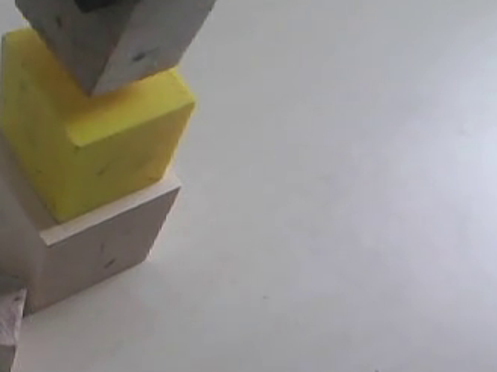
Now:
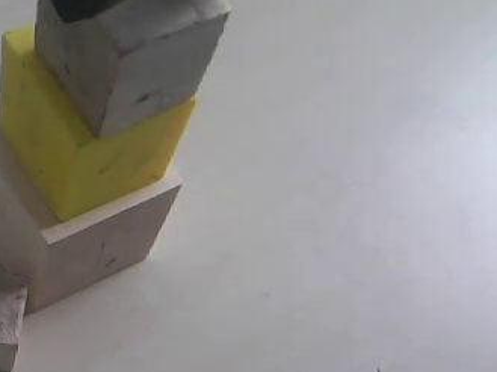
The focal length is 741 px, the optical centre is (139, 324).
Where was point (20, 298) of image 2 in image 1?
[19, 300]
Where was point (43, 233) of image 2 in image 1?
[41, 235]
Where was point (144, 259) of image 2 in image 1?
[143, 260]
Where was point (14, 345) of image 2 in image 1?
[13, 346]
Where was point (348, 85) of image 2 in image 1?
[346, 88]
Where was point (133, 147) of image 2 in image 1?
[132, 148]
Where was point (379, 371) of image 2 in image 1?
out of view
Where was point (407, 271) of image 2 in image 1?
[405, 273]
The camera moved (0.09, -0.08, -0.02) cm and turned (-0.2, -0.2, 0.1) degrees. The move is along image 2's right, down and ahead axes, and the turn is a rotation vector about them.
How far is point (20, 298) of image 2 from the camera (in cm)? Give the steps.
In image 1: (19, 300)
Lens distortion: small
Corrected for the turn = (19, 300) rotated by (0.2, 0.2, -0.1) degrees = (22, 298)
Disparity in x = 22 − 20 = 2 px, too small to triangulate
Estimated depth ≈ 36.7 cm
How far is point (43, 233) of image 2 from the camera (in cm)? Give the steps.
In image 1: (41, 235)
Lens distortion: small
Corrected for the turn = (41, 235) rotated by (0.2, 0.2, -0.1) degrees = (43, 233)
Disparity in x = 43 − 43 = 0 px, too small to triangulate
Estimated depth ≈ 34.1 cm
